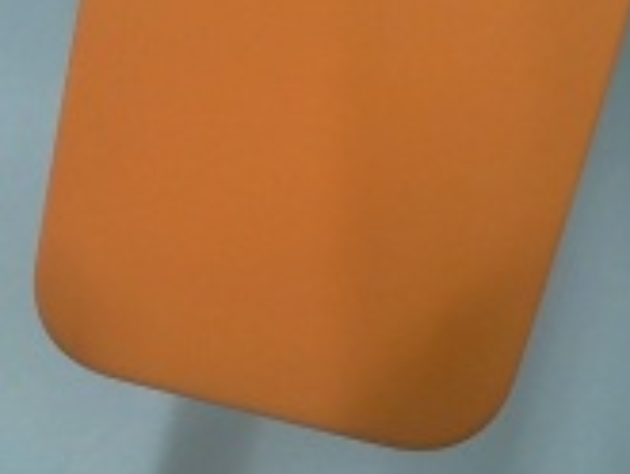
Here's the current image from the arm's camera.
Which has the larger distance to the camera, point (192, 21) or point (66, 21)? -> point (66, 21)
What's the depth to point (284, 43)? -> ~11.6cm
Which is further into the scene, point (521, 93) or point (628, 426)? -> point (628, 426)
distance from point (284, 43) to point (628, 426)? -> ~13.1cm
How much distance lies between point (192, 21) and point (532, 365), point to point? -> ~12.6cm
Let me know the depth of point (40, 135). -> ~22.6cm
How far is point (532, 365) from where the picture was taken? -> ~20.3cm
